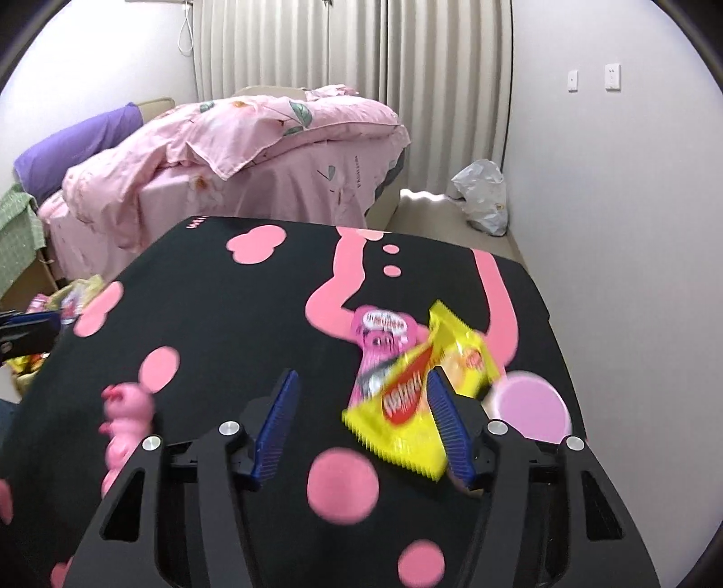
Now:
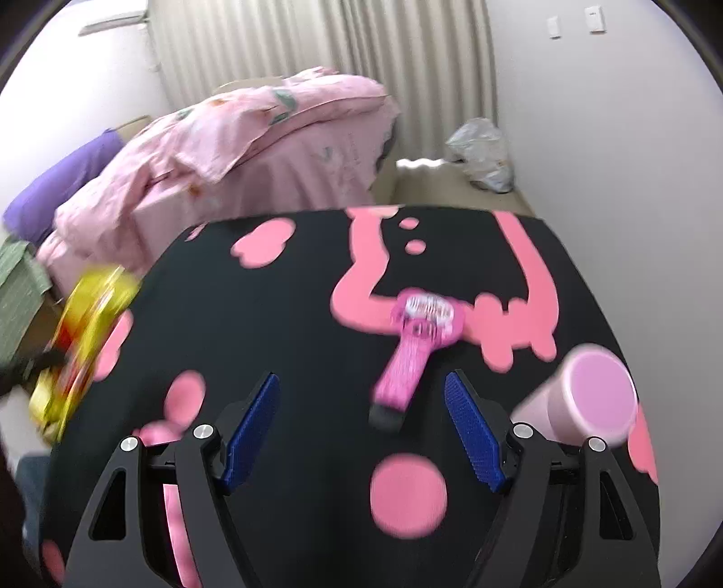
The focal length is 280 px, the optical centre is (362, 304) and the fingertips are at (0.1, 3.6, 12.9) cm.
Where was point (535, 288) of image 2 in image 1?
[497, 324]
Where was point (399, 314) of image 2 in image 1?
[359, 326]
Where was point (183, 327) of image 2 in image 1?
[168, 307]
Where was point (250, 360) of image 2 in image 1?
[224, 346]
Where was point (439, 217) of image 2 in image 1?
[420, 247]
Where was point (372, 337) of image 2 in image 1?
[338, 342]
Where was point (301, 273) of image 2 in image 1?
[283, 278]
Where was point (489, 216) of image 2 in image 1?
[467, 253]
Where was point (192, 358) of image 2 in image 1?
[171, 336]
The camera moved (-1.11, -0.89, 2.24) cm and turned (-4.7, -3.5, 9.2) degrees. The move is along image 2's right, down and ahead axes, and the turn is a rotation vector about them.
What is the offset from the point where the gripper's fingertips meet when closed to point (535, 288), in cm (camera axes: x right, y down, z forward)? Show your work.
In image 1: (497, 324)
Lens distortion: too large to triangulate
Estimated depth: about 21.8 cm
Right of the camera: about 15.7 cm
Down from the camera: about -1.4 cm
From the fingertips = (right, down, depth) - fingertips = (15.7, -1.4, 21.8) - (0.1, 3.6, 12.9) = (15.6, -5.0, 8.9) cm
Would closing now pinch that exact spot? no
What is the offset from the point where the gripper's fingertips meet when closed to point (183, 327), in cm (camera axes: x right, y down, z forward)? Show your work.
In image 1: (168, 307)
Lens distortion: too large to triangulate
Estimated depth: about 22.1 cm
Right of the camera: about -16.6 cm
Down from the camera: about 2.1 cm
From the fingertips = (right, down, depth) - fingertips = (-16.6, 2.1, 22.1) - (0.1, 3.6, 12.9) = (-16.7, -1.5, 9.2) cm
Would closing now pinch that exact spot? no
